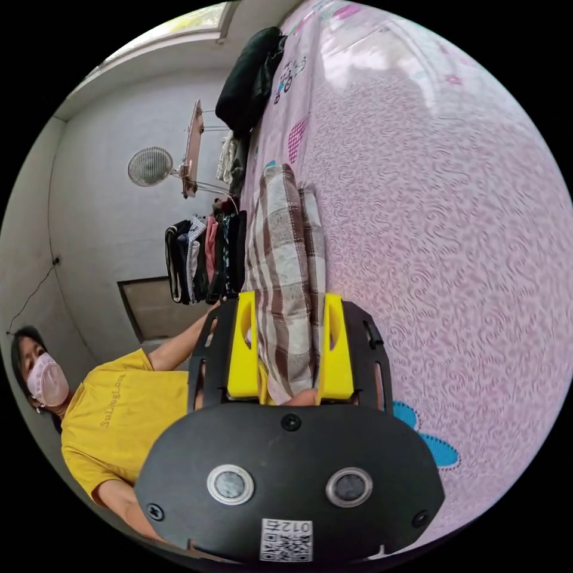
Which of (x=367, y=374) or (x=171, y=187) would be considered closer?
(x=367, y=374)

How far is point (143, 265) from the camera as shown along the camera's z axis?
132.4 cm

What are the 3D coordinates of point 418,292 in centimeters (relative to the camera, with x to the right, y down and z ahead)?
(7.9, 0.0, 8.2)

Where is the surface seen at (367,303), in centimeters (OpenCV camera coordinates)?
(6.4, 0.9, 12.2)

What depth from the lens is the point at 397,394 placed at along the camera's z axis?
0.303 ft

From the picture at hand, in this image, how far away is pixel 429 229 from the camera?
0.232 ft

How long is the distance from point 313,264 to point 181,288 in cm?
71.4

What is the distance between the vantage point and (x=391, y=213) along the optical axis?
0.095 metres

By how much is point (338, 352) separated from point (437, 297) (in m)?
0.065

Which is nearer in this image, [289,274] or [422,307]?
[422,307]

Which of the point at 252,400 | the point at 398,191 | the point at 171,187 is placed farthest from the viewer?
the point at 171,187

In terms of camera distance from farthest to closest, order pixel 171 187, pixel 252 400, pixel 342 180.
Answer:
1. pixel 171 187
2. pixel 342 180
3. pixel 252 400

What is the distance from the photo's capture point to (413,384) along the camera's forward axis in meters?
0.082

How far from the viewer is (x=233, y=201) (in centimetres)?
96.5

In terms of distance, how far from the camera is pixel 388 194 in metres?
0.093

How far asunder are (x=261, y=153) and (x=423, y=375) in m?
0.640

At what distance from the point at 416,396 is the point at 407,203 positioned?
127 mm

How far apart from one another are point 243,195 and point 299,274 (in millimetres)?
842

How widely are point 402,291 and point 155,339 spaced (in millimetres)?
2630

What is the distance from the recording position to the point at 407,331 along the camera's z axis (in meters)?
0.089

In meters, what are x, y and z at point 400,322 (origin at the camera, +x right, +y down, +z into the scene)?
(0.075, 0.020, 0.095)

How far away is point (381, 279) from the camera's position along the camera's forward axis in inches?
4.27
